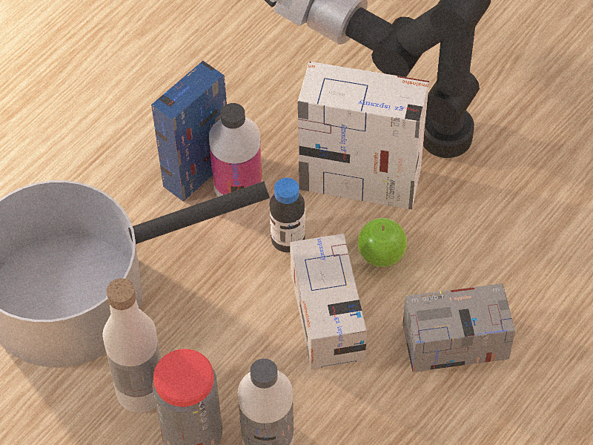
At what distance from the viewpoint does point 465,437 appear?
1796 mm

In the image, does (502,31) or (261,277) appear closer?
(261,277)

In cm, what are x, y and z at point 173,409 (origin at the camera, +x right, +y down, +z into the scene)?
(-13.5, 20.5, 167.8)

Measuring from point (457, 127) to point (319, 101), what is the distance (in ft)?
0.776

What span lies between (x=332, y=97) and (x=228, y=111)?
131 millimetres

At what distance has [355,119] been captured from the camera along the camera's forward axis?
1.846 metres

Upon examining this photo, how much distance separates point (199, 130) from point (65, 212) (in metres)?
0.197

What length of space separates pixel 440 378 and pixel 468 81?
37.7 cm

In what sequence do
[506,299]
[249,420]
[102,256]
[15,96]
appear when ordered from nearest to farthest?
[249,420], [506,299], [102,256], [15,96]

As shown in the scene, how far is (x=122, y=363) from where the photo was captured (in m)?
1.719

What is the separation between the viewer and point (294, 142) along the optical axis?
203.9 cm

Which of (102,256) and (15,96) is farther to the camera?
(15,96)

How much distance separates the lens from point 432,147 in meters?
2.009

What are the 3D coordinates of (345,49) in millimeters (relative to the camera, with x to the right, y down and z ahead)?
(69, -241, 2128)

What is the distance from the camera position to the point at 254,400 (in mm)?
1681

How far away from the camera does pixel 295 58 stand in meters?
2.119

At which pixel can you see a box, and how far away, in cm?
(328, 301), 181.6 cm

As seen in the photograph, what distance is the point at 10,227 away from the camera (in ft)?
6.232
